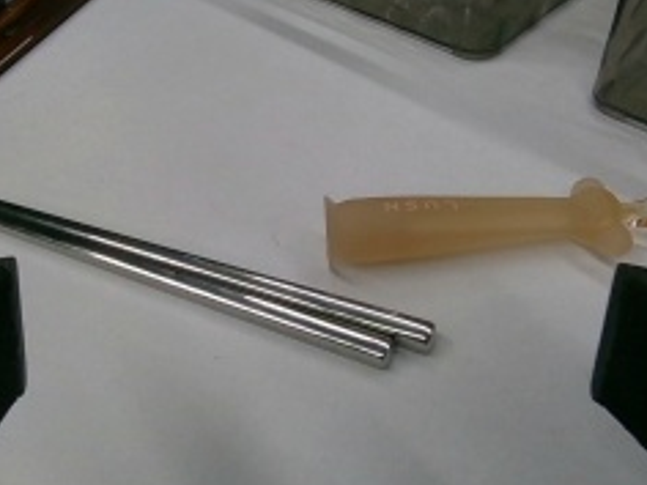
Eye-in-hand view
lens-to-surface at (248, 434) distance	14 centimeters
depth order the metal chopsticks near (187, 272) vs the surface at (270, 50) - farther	the surface at (270, 50)
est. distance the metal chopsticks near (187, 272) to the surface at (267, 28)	14 centimeters
